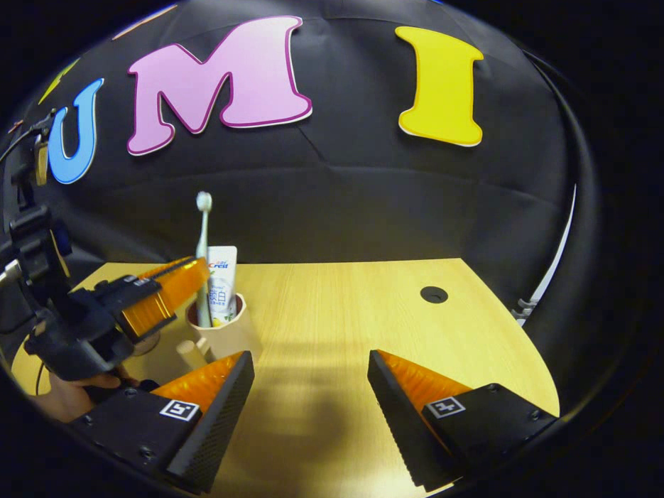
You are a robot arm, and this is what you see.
> Estimate how far from the lens the toothpaste located at <222, 283> is. A rough figure will do.
24 cm, roughly.
> What distance is the spot at pixel <450, 242> from the camera at? A rough figure will do.
It's about 47 cm away.
> From where the camera stands, is the spot at pixel <380, 171> or the cup located at <224, 331> closer?
The cup located at <224, 331>, I think.
> Of the spot at pixel <471, 144> and the spot at pixel <266, 383>, which lies nearer to the camera?
The closer one is the spot at pixel <266, 383>.
> How far is the spot at pixel <437, 305> from me, looking through this camera? A rough figure will do.
Roughly 34 cm from the viewpoint.
> Which of the spot at pixel <469, 382> or the spot at pixel <401, 405> is the shorter distance from the camera?
It's the spot at pixel <401, 405>.
